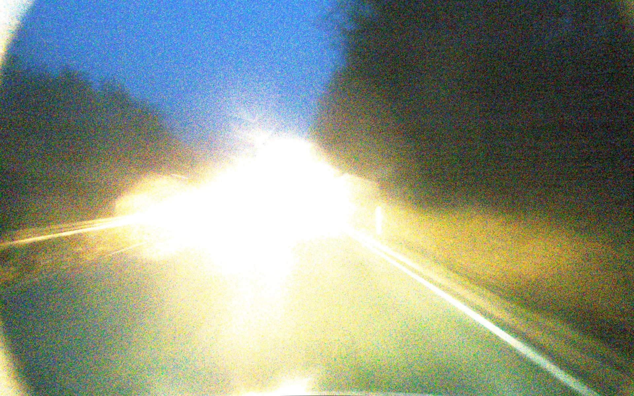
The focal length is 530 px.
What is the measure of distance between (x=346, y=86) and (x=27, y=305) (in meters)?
36.3

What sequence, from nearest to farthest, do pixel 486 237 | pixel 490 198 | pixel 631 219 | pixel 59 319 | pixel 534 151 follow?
pixel 59 319 → pixel 631 219 → pixel 486 237 → pixel 534 151 → pixel 490 198

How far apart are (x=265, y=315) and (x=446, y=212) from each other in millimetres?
12972

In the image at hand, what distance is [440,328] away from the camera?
641 cm

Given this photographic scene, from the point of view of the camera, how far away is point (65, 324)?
20.6ft

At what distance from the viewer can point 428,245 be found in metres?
16.2

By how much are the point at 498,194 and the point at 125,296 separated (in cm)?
1256

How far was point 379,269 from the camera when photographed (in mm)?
11204

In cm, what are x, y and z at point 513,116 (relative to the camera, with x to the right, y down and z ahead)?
(583, -227, 1626)

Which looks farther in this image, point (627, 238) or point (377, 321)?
point (627, 238)

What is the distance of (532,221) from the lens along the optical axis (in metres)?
12.7

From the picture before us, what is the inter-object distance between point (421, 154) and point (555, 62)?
734 inches

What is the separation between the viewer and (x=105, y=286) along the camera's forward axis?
8.88m

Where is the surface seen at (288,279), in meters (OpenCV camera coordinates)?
(-0.62, 1.47, 9.73)

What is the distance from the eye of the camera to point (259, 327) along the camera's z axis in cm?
640

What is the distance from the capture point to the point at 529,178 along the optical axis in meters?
16.0

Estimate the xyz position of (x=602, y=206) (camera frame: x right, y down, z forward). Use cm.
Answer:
(565, 22, 1075)

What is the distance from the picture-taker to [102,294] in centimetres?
807

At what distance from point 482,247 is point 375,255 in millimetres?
2699

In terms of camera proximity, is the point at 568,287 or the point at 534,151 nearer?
the point at 568,287

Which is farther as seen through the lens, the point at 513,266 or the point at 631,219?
the point at 513,266

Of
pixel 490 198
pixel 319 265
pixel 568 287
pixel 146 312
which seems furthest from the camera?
pixel 490 198

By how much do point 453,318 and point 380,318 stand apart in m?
0.95
